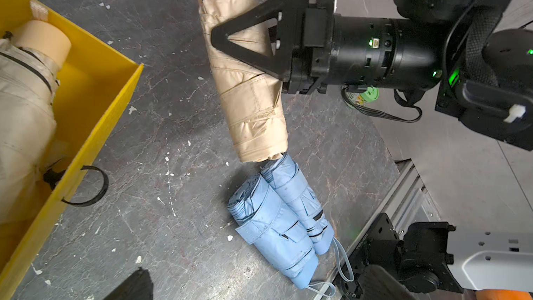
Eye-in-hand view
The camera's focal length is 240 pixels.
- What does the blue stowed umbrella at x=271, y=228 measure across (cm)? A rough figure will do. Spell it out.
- Seven centimetres.
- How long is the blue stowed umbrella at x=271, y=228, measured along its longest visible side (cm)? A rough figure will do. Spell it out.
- Sixteen centimetres.
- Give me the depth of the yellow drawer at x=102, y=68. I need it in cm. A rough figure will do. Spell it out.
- Twenty centimetres.
